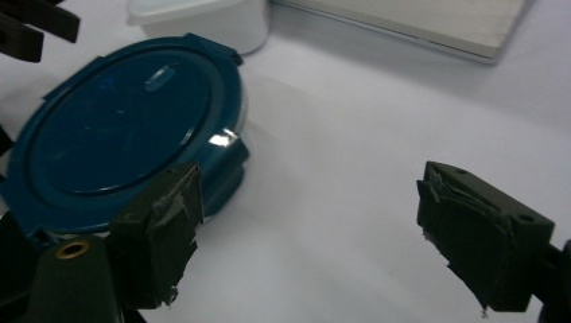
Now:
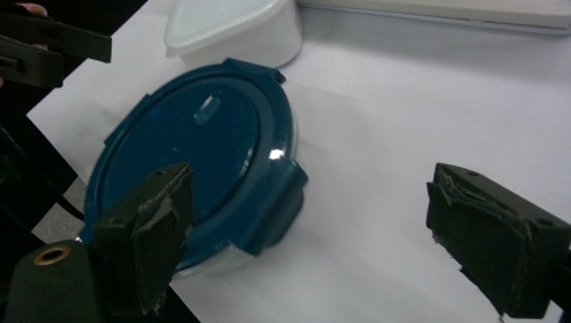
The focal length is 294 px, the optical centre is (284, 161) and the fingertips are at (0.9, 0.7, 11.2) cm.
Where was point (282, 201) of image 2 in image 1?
[220, 171]
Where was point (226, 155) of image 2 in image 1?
[171, 123]
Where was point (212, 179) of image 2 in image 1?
[152, 143]
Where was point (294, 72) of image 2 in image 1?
[256, 61]
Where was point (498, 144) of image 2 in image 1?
[427, 149]
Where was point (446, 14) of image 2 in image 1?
[400, 29]
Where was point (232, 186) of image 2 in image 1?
[173, 152]
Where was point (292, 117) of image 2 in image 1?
[243, 96]
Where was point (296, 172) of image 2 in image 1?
[238, 147]
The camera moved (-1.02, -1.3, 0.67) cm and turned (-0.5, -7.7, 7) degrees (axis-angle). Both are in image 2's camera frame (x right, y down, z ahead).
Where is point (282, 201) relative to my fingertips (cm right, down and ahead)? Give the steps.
Match in image 1: (220, 171)
Lens distortion: small
Corrected for the turn = (220, 171) rotated by (0.5, 7.7, -7) degrees = (262, 173)
Shift in y = 173 - 201 = -28 px
Pixels from centre = 173 - 161 = 12 px
Depth = (focal length * move down - pixels from centre * move ahead) / shift = (294 * (-1.3) - 12 * 0.67) / (-28) = (-382.2 - 8.04) / (-28) = -390.24 / (-28) = 13.9 cm
Right of the camera = (x - centre x) * depth / focal length = (282 - 284) * 13.9 / 294 = -0.1 cm
Down from the camera = (y - centre y) * depth / focal length = (201 - 161) * 13.9 / 294 = 1.9 cm
From the fingertips = (right, down, depth) - fingertips = (-0.1, 1.9, 13.9) - (0.9, 0.7, 11.2) = (-1.0, 1.2, 2.7) cm
Would the fingertips close on that exact spot? no
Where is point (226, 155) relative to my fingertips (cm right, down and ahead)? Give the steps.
Match in image 1: (171, 123)
Lens distortion: small
Corrected for the turn = (171, 123) rotated by (0.5, 7.7, -7) degrees = (210, 133)
Shift in y = 133 - 155 = -22 px
Pixels from centre = 133 - 161 = -28 px
Depth = (focal length * move down - pixels from centre * move ahead) / shift = (294 * (-1.3) - (-28) * 0.67) / (-22) = (-382.2 - (-18.76)) / (-22) = -363.44 / (-22) = 16.5 cm
Right of the camera = (x - centre x) * depth / focal length = (226 - 284) * 16.5 / 294 = -3.3 cm
Down from the camera = (y - centre y) * depth / focal length = (155 - 161) * 16.5 / 294 = -0.3 cm
From the fingertips = (right, down, depth) - fingertips = (-3.3, -0.3, 16.5) - (0.9, 0.7, 11.2) = (-4.2, -1.0, 5.3) cm
Would the fingertips close on that exact spot? no
